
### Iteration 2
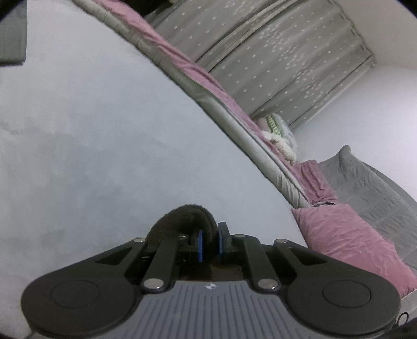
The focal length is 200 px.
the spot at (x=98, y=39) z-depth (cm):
38.8
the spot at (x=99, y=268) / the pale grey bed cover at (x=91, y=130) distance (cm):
19.1
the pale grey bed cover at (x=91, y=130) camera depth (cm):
19.6
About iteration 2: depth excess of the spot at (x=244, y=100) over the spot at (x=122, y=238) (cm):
187.7
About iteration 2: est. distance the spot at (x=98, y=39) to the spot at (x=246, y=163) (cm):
66.8

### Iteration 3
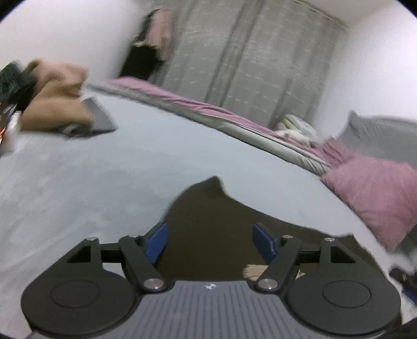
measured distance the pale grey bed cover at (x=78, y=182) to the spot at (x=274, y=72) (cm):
251.2
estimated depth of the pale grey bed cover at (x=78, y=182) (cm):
24.4
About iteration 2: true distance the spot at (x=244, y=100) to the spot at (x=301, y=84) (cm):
73.0
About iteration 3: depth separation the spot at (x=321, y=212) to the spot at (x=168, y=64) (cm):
165.4

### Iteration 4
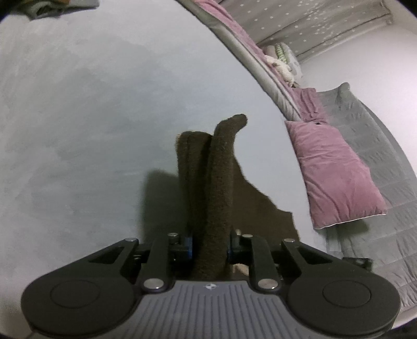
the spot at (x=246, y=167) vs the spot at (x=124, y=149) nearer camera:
spot at (x=124, y=149)
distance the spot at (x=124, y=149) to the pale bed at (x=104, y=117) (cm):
4.9
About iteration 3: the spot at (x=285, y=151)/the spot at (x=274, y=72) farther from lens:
spot at (x=274, y=72)
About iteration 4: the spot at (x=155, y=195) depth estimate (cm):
22.3
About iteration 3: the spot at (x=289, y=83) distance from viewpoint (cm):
213.4
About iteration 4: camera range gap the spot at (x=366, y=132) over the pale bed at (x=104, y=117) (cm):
76.9
